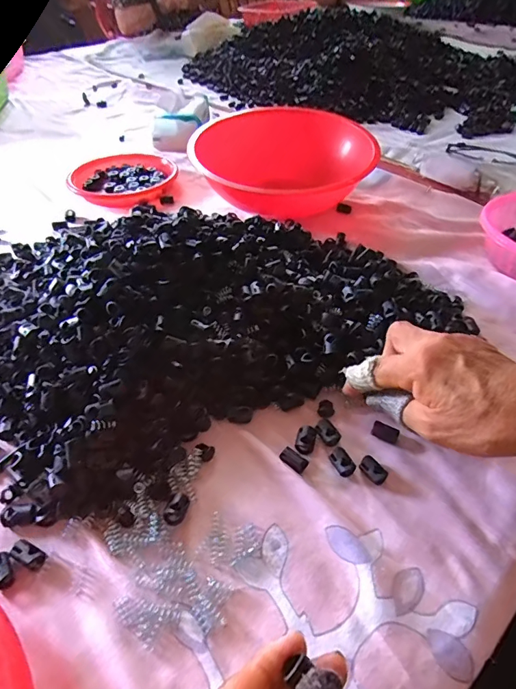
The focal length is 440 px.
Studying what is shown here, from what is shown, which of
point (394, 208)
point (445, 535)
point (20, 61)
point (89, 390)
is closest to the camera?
point (445, 535)

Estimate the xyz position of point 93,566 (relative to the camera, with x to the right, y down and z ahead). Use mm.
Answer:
(-101, 137, 268)

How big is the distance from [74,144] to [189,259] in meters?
0.583

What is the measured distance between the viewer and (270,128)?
25.48 inches

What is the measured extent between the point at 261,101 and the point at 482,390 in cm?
96.1

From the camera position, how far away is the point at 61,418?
315 millimetres

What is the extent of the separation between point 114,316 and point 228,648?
23.6 cm

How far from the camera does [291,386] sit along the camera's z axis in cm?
35.5

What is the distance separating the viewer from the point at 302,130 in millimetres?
642

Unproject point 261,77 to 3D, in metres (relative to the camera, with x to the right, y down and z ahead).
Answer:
(0.007, -0.641, 1.047)

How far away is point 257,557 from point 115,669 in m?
0.094

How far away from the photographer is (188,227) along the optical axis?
0.428 meters

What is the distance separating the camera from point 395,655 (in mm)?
234

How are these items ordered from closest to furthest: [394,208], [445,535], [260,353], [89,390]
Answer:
[445,535] < [89,390] < [260,353] < [394,208]

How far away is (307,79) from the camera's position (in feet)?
3.166

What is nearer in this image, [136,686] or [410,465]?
[136,686]

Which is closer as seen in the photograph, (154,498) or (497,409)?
(497,409)

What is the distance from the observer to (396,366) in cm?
28.9

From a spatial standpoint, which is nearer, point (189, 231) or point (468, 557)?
point (468, 557)

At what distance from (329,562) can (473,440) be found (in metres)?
0.115

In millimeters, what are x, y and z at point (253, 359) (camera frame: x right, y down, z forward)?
(-4, 12, 356)

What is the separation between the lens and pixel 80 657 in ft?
0.763

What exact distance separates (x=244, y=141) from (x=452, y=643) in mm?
635
